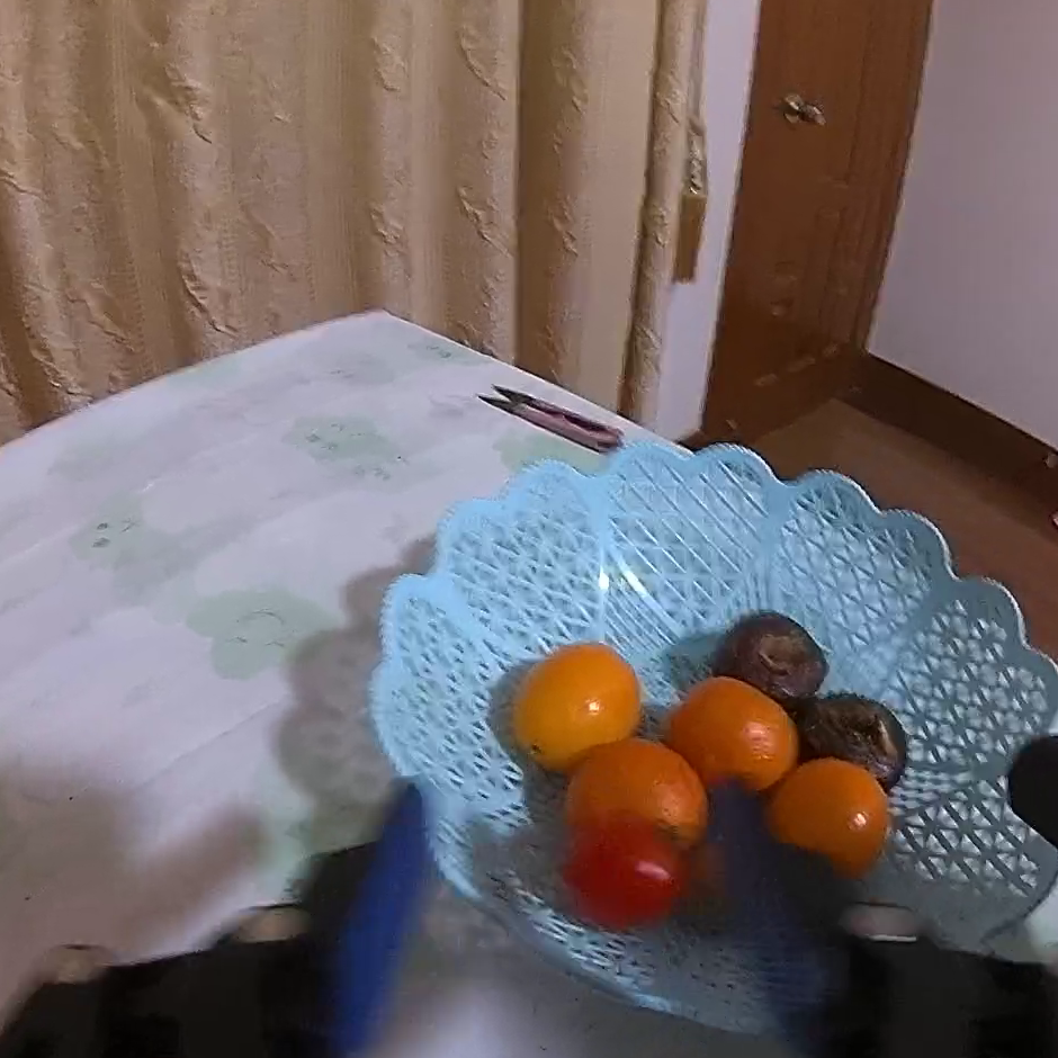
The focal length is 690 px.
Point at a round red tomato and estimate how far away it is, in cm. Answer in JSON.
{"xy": [624, 870], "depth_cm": 15.8}
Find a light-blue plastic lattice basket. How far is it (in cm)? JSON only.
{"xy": [976, 648], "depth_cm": 22.1}
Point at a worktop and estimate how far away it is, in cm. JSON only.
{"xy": [109, 660], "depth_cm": 24.2}
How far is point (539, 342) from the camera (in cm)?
91.5
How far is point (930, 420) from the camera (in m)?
2.182
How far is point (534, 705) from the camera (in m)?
0.202
